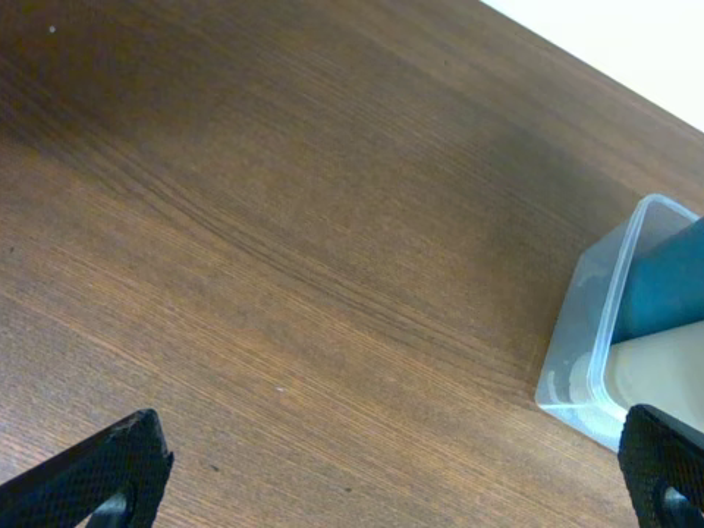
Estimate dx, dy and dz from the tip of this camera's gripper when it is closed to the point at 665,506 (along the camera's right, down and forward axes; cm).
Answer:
(4.6, 0.9, -1.8)

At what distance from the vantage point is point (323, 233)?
0.402 metres

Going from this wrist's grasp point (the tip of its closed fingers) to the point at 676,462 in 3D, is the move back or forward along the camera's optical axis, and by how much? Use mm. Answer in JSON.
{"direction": "back", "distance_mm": 22}

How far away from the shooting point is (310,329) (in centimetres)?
37.0

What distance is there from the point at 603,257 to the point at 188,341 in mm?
327

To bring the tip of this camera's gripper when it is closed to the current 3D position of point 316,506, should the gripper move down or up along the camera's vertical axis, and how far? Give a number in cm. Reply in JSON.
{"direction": "down", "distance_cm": 13.1}

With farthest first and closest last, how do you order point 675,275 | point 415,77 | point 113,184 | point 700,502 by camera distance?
point 415,77
point 113,184
point 675,275
point 700,502

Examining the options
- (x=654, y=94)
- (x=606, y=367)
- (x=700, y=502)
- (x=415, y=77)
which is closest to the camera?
(x=700, y=502)

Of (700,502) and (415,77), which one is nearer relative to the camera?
(700,502)

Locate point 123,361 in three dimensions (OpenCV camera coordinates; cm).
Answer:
(-15.5, 6.7, 33.9)

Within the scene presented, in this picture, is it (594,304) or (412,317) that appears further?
(412,317)

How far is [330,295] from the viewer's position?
0.383 metres

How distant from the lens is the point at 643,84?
21.29 inches

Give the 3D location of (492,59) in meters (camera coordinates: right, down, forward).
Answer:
(0.156, -0.229, 0.518)

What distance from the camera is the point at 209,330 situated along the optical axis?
35.6 cm

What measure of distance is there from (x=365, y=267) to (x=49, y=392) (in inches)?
9.18

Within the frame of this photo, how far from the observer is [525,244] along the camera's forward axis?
1.426 ft

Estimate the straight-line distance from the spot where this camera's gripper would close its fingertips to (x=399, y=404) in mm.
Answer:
276

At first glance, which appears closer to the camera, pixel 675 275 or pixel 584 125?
pixel 675 275

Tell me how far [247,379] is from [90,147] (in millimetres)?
223

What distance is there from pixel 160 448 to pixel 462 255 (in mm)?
349

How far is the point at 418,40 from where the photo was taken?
1.667ft

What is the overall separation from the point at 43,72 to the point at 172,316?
9.30 inches

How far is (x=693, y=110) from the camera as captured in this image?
1.756 ft

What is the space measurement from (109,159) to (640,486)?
413mm

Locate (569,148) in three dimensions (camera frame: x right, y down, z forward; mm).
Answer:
(234, -124, 491)

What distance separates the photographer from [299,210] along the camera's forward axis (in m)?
0.406
